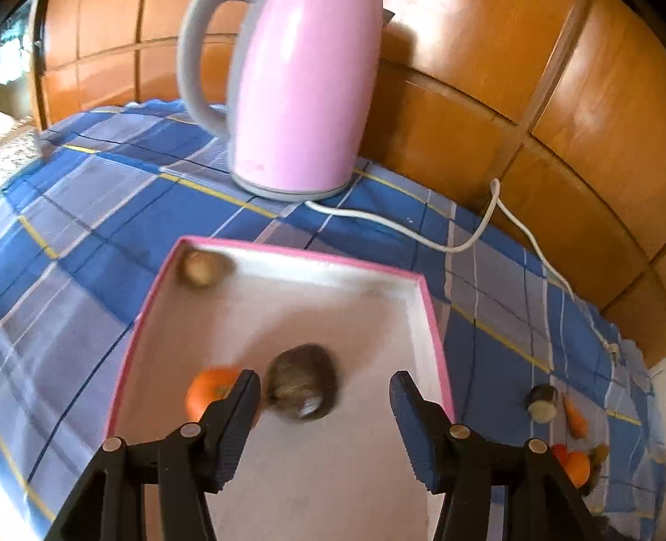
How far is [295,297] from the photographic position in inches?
7.93

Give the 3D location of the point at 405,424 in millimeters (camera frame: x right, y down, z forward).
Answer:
(26, 54, 87)

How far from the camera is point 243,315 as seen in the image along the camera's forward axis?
7.12 inches

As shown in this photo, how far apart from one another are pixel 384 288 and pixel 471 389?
11.0 cm

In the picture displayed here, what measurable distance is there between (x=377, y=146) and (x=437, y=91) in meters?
0.13

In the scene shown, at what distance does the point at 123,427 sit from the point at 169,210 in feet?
0.67

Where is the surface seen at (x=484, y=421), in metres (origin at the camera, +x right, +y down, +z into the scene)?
(0.122, 0.116, 0.175)

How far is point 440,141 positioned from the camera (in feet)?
1.17

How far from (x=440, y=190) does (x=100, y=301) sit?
0.45 m

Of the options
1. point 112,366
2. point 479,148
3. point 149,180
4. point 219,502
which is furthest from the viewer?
point 479,148

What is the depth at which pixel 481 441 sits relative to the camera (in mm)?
63

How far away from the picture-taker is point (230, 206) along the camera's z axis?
0.838 ft

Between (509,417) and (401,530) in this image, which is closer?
(401,530)

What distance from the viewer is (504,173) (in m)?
0.34

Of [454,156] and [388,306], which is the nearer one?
[388,306]

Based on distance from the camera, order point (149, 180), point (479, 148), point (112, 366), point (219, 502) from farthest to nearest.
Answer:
point (479, 148) > point (149, 180) > point (112, 366) > point (219, 502)

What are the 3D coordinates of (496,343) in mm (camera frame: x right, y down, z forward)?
(160, 66, 233)

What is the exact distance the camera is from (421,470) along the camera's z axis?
6.4 centimetres

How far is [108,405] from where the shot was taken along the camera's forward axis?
0.12 metres

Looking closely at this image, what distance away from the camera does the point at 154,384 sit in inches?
5.14

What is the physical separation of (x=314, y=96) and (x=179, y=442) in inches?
9.75

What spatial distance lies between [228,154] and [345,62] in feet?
0.49

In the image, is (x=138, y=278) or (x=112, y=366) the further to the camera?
(x=138, y=278)
